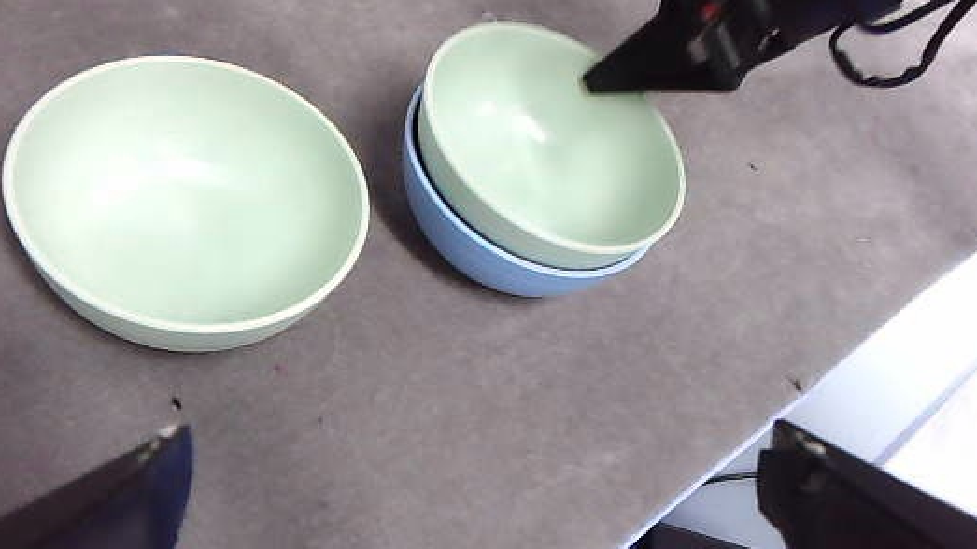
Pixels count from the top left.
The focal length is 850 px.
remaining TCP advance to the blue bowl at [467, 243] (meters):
0.25
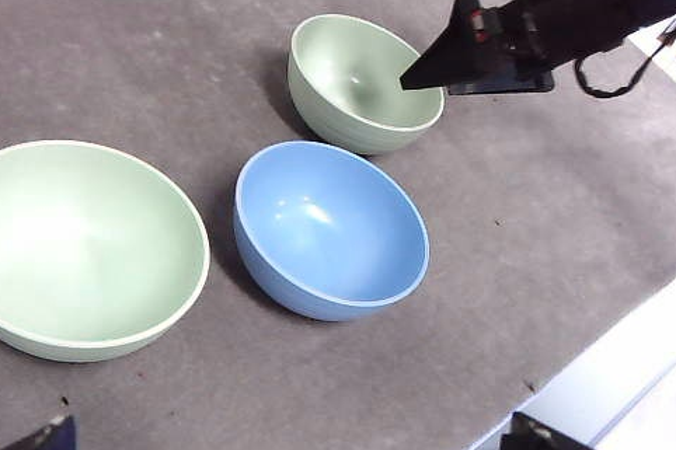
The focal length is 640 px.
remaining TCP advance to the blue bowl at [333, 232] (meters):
0.36
